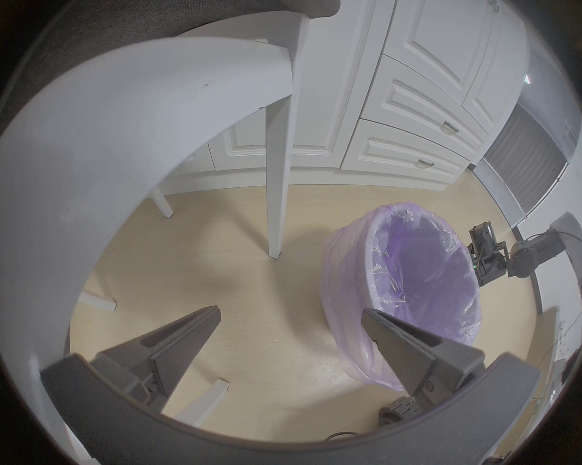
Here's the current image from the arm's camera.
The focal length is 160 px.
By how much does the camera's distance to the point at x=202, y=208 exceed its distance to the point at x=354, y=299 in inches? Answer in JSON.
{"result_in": 11.7}

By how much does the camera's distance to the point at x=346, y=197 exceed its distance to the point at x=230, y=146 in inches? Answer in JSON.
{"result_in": 7.0}

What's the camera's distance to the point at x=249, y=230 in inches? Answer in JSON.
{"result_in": 17.1}

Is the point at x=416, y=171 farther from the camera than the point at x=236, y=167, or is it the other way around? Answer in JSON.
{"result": "point at x=416, y=171"}

